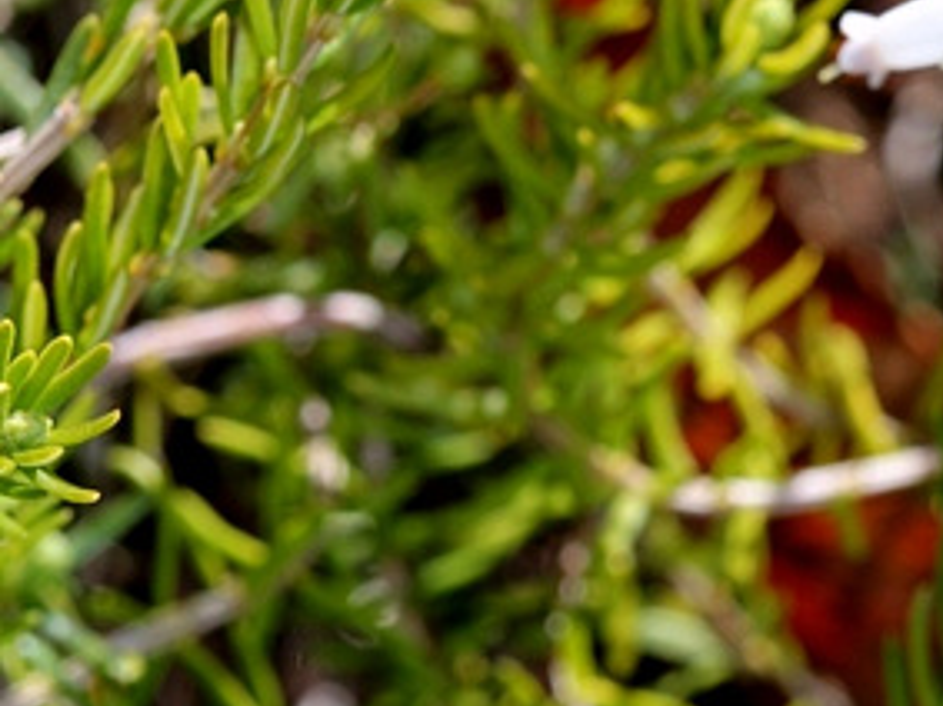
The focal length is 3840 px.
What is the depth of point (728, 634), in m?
0.189
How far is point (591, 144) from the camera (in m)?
0.162
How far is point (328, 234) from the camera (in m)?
0.182
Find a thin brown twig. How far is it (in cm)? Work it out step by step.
Position in the image: (258, 328)
Edges: (114, 348), (421, 324)
Size in the image = sqrt((421 - 114)**2 + (348 - 324)**2) = 308 px
Real size ~ 1.4 cm
Distance from the camera = focal length * real size / size in the image = 3840 * 1.4 / 308 = 17.5 cm
